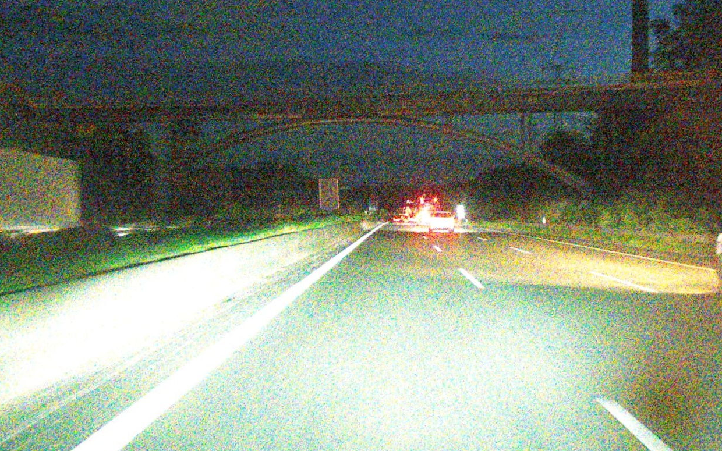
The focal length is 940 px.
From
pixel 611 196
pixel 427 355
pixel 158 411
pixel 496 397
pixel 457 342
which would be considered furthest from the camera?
pixel 611 196

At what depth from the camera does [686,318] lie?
13.8 meters

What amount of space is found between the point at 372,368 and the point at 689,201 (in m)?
44.5

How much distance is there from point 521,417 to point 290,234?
70.5 ft

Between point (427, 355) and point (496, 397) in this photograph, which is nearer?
point (496, 397)

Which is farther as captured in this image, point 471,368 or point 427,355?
point 427,355

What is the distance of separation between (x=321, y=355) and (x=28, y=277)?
121 inches

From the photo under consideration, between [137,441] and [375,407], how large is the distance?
191 centimetres

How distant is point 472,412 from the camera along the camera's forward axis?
718 cm

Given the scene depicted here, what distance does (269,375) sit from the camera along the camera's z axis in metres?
8.79

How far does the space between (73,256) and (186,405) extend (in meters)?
4.10

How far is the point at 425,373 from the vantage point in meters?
8.91

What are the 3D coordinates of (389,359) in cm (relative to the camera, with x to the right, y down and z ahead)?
(30, 132, 973)

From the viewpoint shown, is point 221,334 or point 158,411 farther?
point 221,334

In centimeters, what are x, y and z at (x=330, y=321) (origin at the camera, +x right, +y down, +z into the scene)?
(-42, 126, 1302)

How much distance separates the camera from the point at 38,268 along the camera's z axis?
339 inches

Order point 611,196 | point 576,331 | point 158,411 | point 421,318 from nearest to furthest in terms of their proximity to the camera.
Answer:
point 158,411 → point 576,331 → point 421,318 → point 611,196

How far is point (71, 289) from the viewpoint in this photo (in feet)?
30.6

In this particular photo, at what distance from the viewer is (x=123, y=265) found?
37.7 ft

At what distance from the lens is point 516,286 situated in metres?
19.1

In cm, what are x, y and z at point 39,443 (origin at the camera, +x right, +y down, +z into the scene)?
(-209, 136, 632)

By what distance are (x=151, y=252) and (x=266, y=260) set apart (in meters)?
9.42

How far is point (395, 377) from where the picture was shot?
28.3ft
